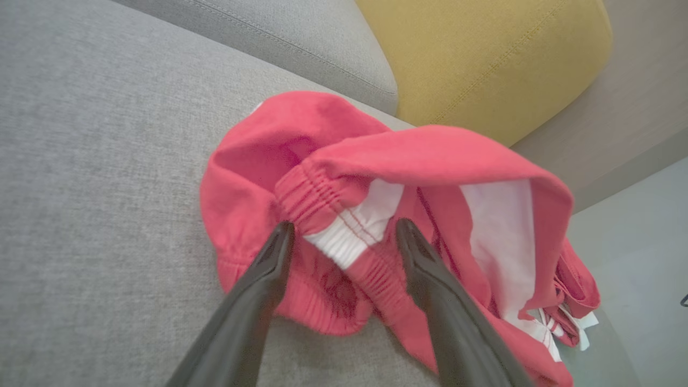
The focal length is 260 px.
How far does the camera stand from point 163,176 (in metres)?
0.122

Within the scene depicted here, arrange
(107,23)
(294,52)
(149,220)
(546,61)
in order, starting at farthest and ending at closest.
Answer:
1. (546,61)
2. (294,52)
3. (107,23)
4. (149,220)

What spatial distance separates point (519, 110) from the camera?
0.553 m

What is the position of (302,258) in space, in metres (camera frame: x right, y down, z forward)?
(-0.016, 0.021, 0.104)

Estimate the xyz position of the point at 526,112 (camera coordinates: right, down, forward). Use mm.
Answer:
(400, -205, 563)

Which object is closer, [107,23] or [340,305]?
[340,305]

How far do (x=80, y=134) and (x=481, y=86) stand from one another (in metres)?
0.575

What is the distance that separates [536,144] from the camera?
655mm

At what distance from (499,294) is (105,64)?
26.2 centimetres

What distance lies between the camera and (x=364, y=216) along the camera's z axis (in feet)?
0.320

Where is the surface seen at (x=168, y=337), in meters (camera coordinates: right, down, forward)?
(-0.063, 0.048, 0.092)

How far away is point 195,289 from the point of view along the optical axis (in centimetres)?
10.5

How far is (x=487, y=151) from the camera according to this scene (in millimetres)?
105

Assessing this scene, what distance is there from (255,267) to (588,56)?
2.283 feet

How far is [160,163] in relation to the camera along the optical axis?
125 mm

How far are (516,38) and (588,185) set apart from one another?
0.379 meters

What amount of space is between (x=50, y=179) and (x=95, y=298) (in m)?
0.052

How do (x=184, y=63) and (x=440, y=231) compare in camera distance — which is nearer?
(x=440, y=231)

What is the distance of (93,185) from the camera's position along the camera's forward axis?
10.4 cm

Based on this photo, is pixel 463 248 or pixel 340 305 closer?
pixel 340 305

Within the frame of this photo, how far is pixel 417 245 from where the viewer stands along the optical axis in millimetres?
88

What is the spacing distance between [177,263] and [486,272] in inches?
6.03

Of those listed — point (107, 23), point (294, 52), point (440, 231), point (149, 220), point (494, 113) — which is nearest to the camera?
point (149, 220)
